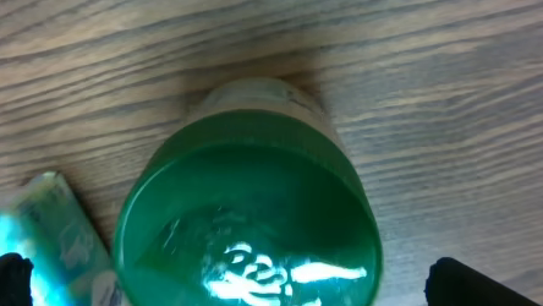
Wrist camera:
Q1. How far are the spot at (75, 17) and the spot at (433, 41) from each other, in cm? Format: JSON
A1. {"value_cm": 14.7}

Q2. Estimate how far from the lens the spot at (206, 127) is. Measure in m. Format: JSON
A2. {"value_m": 0.097}

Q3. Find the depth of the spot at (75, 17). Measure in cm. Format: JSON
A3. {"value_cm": 15.6}

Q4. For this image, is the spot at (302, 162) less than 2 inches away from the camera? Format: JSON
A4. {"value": false}

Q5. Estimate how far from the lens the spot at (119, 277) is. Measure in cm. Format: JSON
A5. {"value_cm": 9.7}

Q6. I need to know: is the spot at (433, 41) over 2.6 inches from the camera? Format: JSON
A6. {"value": true}

